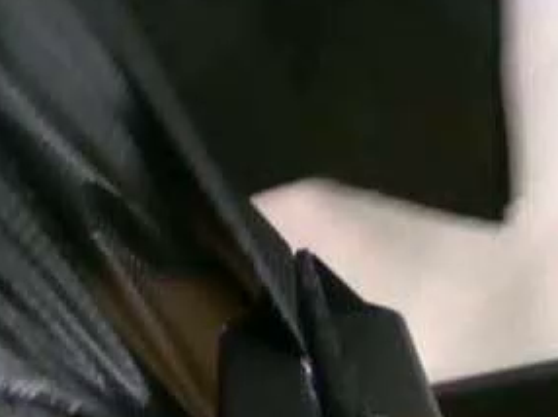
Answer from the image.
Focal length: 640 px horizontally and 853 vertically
If I'm looking through this camera, how far away is point (254,147)?
1. 0.39 metres
2. 1.20 metres
3. 0.68 metres
Answer:
1
Along the viewing direction, how far away is point (315,53)?
1. 0.73 metres
2. 1.54 metres
3. 0.35 metres
Answer:
3
Find the distance between point (367,82) and the camera.
1. 0.21 metres
2. 0.07 metres
3. 0.35 metres
4. 0.12 metres
Answer:
3
